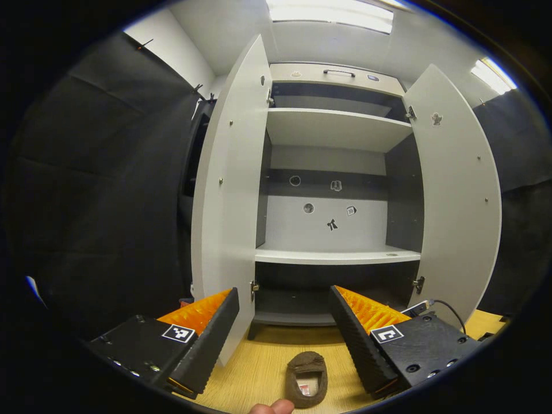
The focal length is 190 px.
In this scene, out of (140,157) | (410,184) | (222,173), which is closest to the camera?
(222,173)

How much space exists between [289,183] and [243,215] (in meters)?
0.409

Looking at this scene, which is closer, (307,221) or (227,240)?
(227,240)

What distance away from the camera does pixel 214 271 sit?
20.1 centimetres

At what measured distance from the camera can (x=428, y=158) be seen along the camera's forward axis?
34.3 centimetres

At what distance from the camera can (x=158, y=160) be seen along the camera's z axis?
74.3 centimetres

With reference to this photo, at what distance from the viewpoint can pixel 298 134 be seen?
612mm

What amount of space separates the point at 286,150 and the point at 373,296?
0.700 metres

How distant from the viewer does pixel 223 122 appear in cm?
20.2

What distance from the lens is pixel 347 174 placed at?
0.668m

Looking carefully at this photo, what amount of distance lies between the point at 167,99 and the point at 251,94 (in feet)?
2.630

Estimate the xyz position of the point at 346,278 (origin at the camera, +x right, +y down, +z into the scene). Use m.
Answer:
(0.261, 0.306, 0.605)

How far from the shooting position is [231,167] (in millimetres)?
251

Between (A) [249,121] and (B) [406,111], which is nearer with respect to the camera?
(A) [249,121]

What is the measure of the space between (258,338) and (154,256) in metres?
0.615

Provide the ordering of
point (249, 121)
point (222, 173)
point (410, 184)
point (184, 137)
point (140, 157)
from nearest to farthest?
point (222, 173)
point (249, 121)
point (410, 184)
point (140, 157)
point (184, 137)

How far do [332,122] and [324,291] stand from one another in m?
0.648

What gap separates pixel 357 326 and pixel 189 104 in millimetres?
1315

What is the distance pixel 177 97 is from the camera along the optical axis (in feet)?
2.545

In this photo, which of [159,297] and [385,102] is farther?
[159,297]

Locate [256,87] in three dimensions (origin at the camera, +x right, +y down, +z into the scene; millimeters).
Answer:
(-48, -295, 320)

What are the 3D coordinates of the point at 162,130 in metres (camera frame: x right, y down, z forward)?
(-0.592, -0.446, 0.734)

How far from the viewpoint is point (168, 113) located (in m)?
0.749
